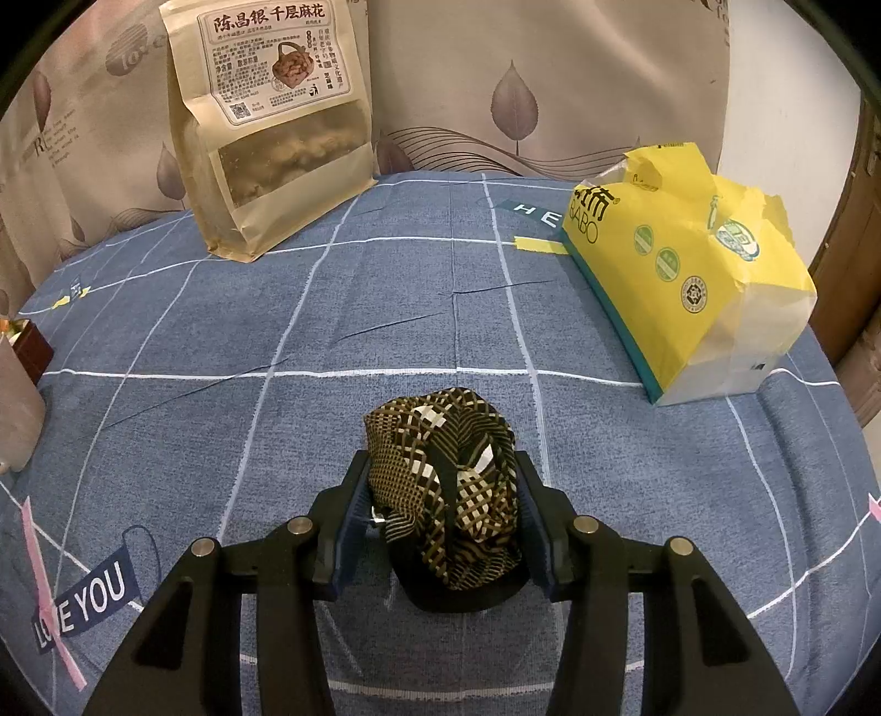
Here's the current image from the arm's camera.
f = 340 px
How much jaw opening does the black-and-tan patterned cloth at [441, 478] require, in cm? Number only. 4.4
